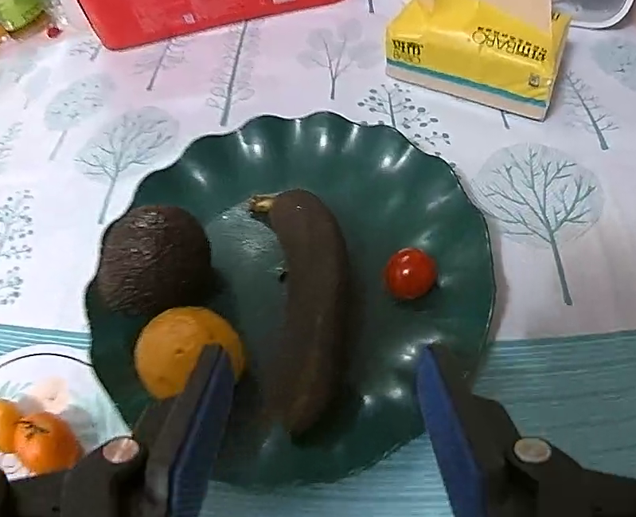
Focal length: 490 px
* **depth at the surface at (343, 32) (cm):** 42.3
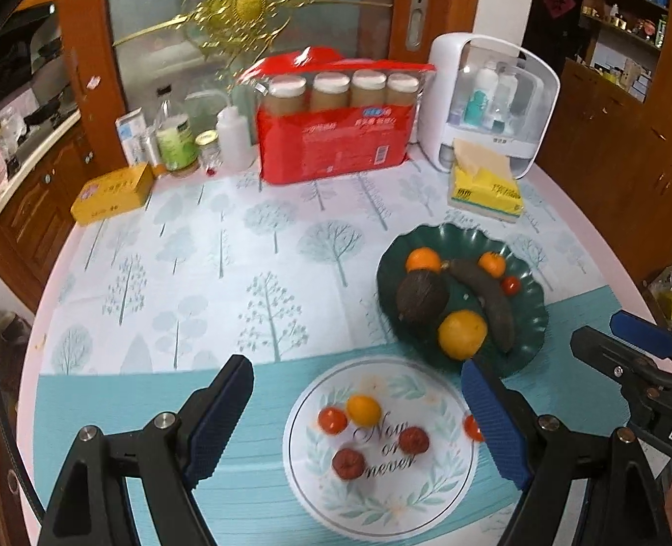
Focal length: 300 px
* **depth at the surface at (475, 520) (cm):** 20.4
